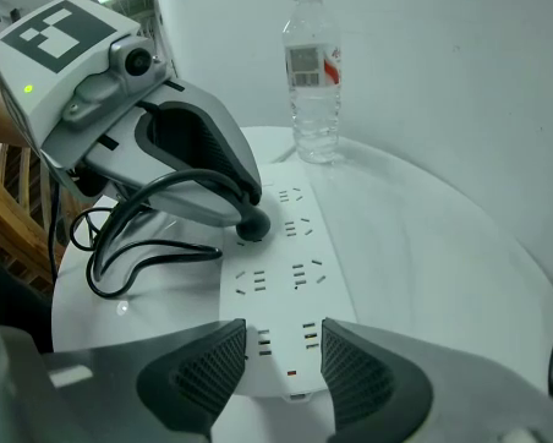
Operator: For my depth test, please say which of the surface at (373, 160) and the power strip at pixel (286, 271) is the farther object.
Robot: surface at (373, 160)
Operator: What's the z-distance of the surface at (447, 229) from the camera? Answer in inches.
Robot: 6.4
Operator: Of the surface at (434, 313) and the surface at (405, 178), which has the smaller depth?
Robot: surface at (434, 313)
